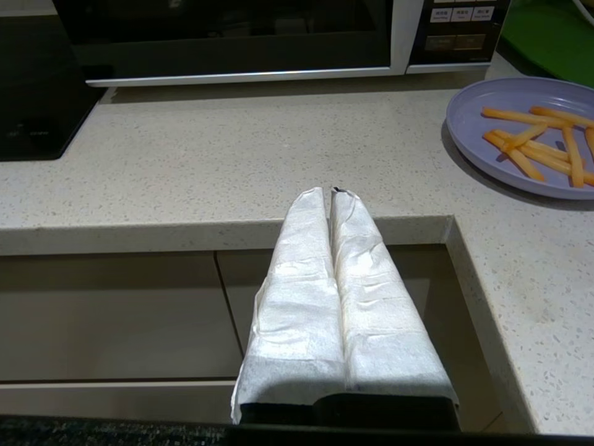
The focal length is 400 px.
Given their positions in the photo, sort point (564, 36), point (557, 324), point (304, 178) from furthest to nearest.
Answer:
point (564, 36), point (304, 178), point (557, 324)

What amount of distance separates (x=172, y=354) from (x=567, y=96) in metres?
0.592

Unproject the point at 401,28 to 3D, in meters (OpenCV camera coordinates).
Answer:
(0.109, -0.206, 0.423)

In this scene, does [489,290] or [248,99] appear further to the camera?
[248,99]

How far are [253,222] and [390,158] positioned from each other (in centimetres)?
14.5

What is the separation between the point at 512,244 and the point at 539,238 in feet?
0.082

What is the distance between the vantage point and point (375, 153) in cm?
38.9

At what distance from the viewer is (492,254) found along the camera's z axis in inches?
12.30

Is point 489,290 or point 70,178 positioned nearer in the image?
point 489,290

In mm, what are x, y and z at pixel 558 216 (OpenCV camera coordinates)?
(217, -5, 335)

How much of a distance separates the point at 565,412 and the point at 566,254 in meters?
0.125

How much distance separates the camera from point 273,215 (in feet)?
1.127

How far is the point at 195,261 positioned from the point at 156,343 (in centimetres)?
20.8

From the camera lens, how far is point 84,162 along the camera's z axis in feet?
1.359

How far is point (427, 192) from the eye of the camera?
0.353 metres

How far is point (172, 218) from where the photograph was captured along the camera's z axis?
1.147 feet

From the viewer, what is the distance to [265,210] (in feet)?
1.142

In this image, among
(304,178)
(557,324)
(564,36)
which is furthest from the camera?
(564,36)

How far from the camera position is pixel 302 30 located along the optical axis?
436 mm

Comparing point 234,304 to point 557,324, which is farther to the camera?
point 234,304

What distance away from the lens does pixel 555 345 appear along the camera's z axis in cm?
26.4

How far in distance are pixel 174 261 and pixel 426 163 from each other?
26.5 cm

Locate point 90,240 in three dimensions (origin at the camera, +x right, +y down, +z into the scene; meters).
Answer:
(-0.189, 0.015, 0.358)
